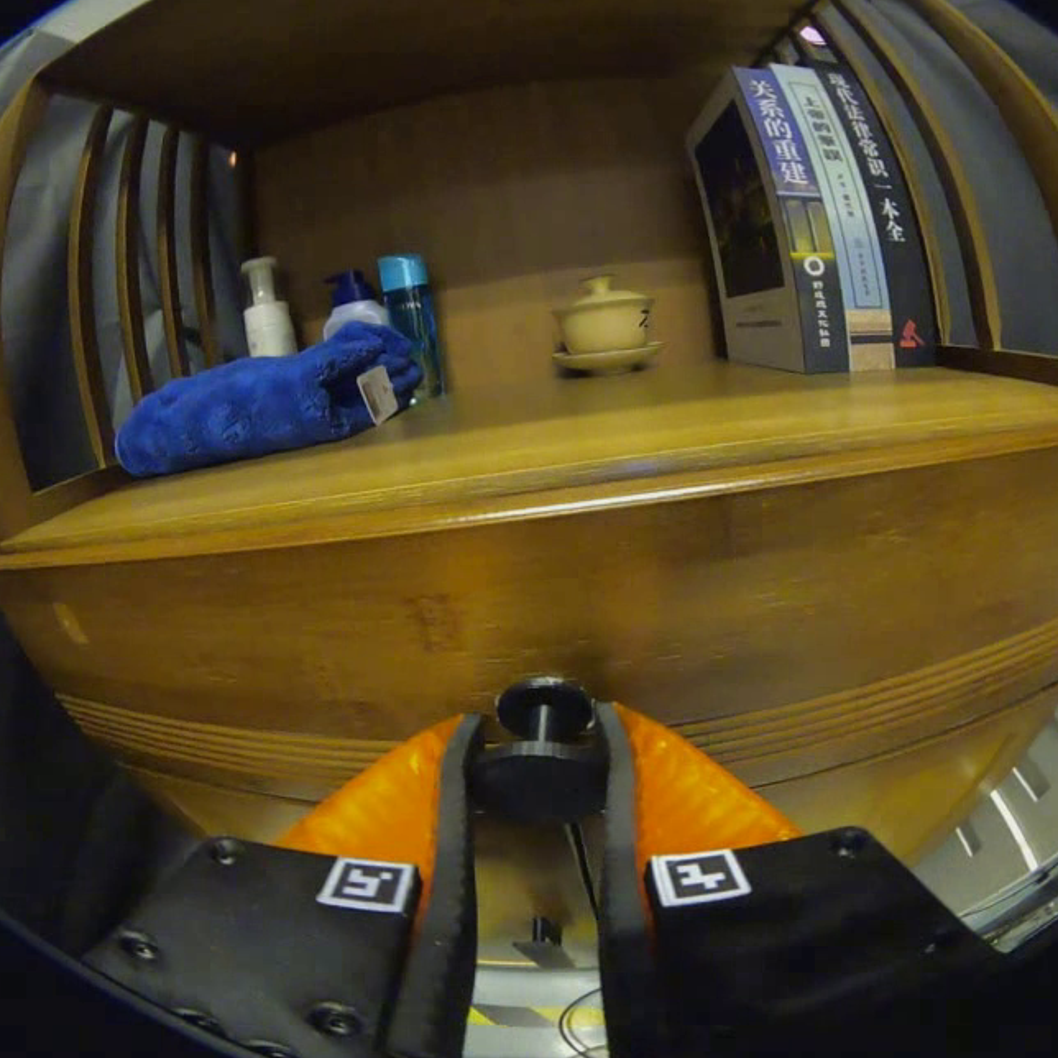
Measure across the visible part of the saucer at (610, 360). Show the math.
Physical size ≈ 7.4 cm
Edges: (558, 364), (654, 355)
Apparent size = √((654 − 558)² + (364 − 355)²) = 96 px
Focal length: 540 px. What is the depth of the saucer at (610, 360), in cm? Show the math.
Depth = focal length × physical size ÷ apparent size = 540 × 7.4 ÷ 96 = 41.6 cm
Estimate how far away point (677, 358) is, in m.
0.469
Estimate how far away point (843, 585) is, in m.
0.142
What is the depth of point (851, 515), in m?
0.135
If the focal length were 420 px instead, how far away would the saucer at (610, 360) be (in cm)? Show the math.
Depth = focal length × physical size ÷ apparent size = 420 × 7.4 ÷ 96 = 32.4 cm
